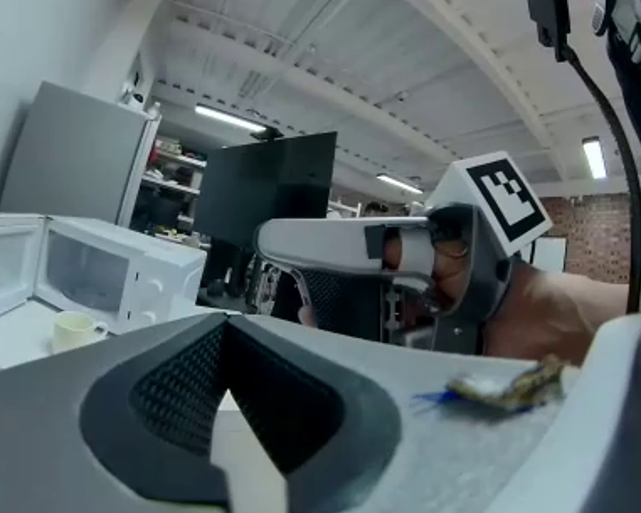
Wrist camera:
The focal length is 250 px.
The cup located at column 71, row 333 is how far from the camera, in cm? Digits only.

36.3

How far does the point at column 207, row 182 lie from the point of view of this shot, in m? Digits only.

1.821

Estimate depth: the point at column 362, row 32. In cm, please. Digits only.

170.7

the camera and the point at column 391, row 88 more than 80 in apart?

yep

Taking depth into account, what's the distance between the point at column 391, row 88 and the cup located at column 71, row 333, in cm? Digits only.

325.3

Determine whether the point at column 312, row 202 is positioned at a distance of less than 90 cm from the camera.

nope

